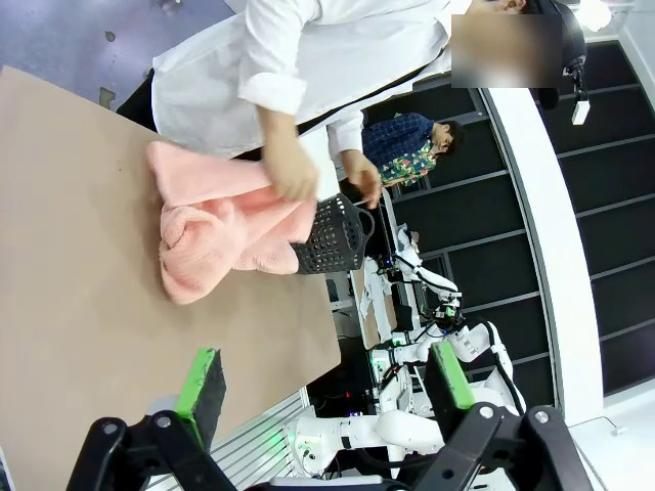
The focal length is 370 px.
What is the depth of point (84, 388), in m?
0.391
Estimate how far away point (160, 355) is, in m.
0.545
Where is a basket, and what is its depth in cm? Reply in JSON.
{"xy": [332, 236], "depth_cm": 101.6}
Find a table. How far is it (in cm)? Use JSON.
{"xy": [82, 256], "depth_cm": 44.5}
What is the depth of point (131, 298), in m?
0.518
